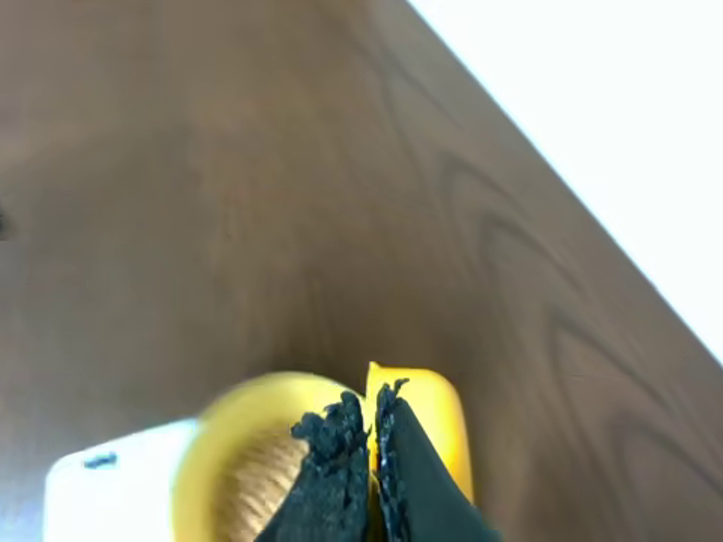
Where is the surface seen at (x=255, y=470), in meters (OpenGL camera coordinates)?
(-0.061, -0.115, -0.281)

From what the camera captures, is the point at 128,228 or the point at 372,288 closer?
the point at 372,288

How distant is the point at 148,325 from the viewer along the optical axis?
0.387 meters

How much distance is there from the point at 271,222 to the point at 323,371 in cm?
15.8

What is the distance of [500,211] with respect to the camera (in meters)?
0.473

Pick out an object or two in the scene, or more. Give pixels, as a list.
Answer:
- yellow scoop [425,422]

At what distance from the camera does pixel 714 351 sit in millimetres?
390

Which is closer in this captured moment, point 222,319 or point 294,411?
point 294,411

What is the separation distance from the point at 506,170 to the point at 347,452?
0.475 meters

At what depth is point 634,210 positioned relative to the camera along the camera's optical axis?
0.433 meters

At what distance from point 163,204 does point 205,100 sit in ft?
0.548

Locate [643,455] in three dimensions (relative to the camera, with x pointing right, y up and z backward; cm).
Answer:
(19.6, -12.8, -33.9)

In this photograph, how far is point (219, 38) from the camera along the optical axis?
645 millimetres

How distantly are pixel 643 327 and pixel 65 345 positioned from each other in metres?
0.462

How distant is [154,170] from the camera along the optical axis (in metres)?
0.490

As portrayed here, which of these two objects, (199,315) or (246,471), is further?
(199,315)

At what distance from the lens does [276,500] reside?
273 mm

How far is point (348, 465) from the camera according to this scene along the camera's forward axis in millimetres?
74
